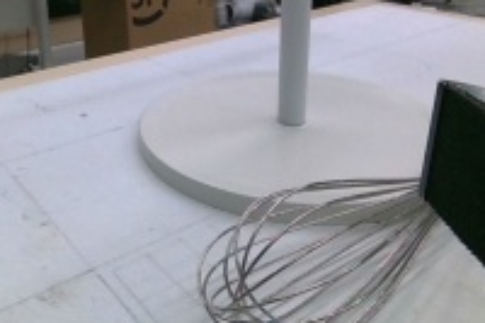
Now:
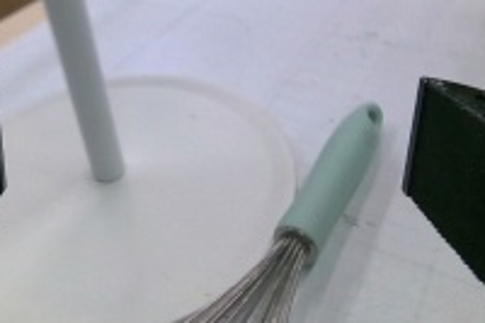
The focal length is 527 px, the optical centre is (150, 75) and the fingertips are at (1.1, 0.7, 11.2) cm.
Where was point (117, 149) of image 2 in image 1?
[304, 107]
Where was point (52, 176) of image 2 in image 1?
[240, 114]
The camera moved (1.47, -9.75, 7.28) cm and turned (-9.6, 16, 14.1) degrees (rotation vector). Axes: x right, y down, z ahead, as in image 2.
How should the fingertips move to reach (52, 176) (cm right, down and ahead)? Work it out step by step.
In image 1: (240, 114)
Lens distortion: small
Corrected for the turn = (240, 114) rotated by (9.6, -16, -14.1) degrees = (89, 21)
Parallax in y = 21 - 176 = -155 px
Pixels from centre = 21 - 75 = -54 px
Depth = (focal length · move down - pixels from centre · move ahead) / parallax = (527 · (-9.75) - (-54) · 7.28) / (-155) = (-5138.25 - (-393.12)) / (-155) = -4745.13 / (-155) = 30.6 cm
Right of the camera = (x - centre x) · depth / focal length = (52 - 150) · 30.6 / 527 = -5.7 cm
Down from the camera = (y - centre y) · depth / focal length = (176 - 75) · 30.6 / 527 = 5.9 cm
Offset = (right, down, depth) - fingertips = (-5.7, 5.9, 30.6) - (1.1, 0.7, 11.2) = (-6.8, 5.2, 19.4) cm
Between the fingers? no
